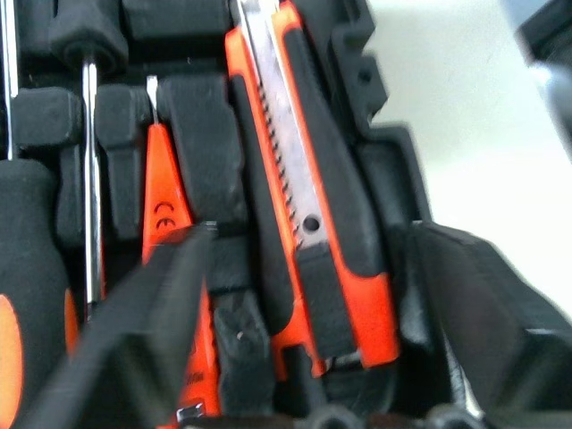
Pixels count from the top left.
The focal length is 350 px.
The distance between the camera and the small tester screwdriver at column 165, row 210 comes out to 4.1 inches.
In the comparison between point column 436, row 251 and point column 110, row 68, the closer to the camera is point column 436, row 251.
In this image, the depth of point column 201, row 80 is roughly 4.5 inches.
